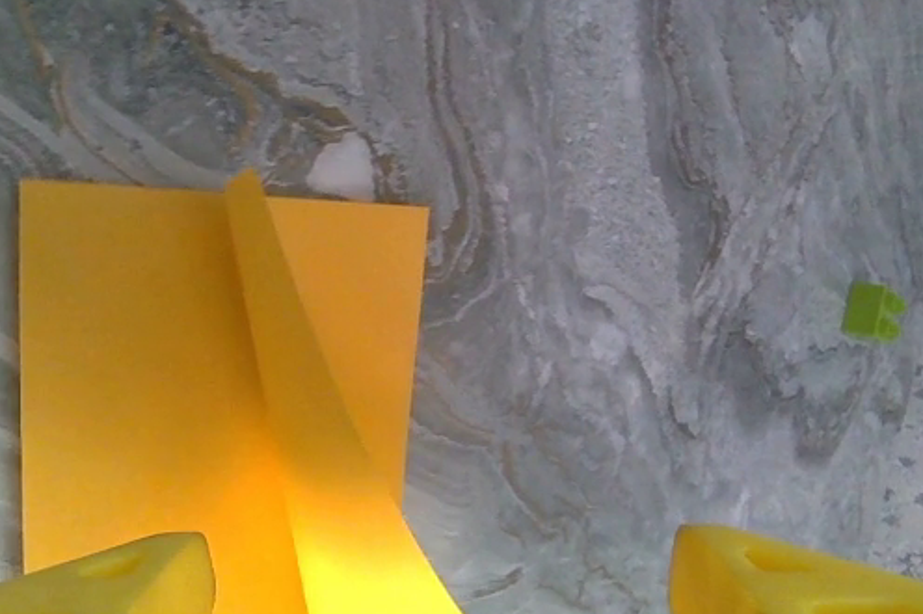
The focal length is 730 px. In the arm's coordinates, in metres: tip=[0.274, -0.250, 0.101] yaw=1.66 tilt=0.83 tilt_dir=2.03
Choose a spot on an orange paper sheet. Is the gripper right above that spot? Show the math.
Orange paper sheet: at (220, 343)
Going straight down, the gripper lands at: (152, 416)
Error right in the image ≈ 0.016 m
Error up in the image ≈ 0.013 m
Image right, in the arm's axes = (cos(yaw), sin(yaw)) = (cos(1.66), sin(1.66)) = (-0.089, 0.996)
Image up, in the arm's axes = (-sin(yaw), cos(yaw)) = (-0.996, -0.089)
Move = error right × image right + error up × image up = 0.016 × (-0.089, 0.996) + 0.013 × (-0.996, -0.089) = (-0.014, 0.015) m
Target = tip + move = (0.274, -0.250) + (-0.014, 0.015) = (0.260, -0.235) m
Length of the move = √((-0.014)² + 0.015²) = 0.021 m
Lined up (within 0.02 m)? 0.021 ≥ 0.02, so no
